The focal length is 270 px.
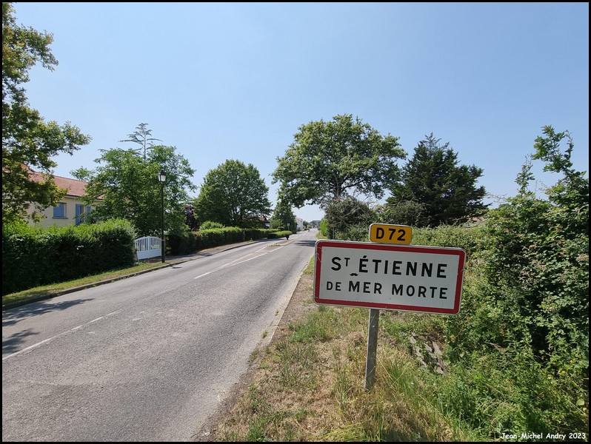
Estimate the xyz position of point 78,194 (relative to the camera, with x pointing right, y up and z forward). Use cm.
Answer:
(-2306, 288, 2844)

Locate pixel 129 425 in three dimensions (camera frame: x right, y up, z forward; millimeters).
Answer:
(-1621, -1989, 2604)

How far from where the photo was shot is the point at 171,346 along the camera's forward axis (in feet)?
14.6

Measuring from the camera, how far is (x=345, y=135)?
102 ft

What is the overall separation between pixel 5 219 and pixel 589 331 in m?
13.8

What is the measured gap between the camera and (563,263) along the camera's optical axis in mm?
2904

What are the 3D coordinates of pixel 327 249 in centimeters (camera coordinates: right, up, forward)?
(30, -25, 247)

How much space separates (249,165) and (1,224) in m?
45.1

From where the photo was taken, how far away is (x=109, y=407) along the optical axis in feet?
9.47

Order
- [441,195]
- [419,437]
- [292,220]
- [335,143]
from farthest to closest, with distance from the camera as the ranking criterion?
[292,220] → [335,143] → [441,195] → [419,437]

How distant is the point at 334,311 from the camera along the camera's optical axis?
18.8ft

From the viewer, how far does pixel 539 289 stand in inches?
129

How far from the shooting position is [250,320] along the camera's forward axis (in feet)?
19.0

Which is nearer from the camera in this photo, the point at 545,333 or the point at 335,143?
the point at 545,333

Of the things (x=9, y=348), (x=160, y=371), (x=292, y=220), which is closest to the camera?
(x=160, y=371)

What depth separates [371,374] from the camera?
2.58 metres

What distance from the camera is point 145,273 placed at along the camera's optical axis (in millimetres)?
12773

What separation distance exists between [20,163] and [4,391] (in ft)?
29.1

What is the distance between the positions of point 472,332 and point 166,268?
1444 cm

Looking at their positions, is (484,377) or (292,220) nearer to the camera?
(484,377)

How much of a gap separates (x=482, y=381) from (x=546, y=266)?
1.52m

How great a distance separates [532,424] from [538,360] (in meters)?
1.35

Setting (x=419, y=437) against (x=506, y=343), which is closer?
(x=419, y=437)
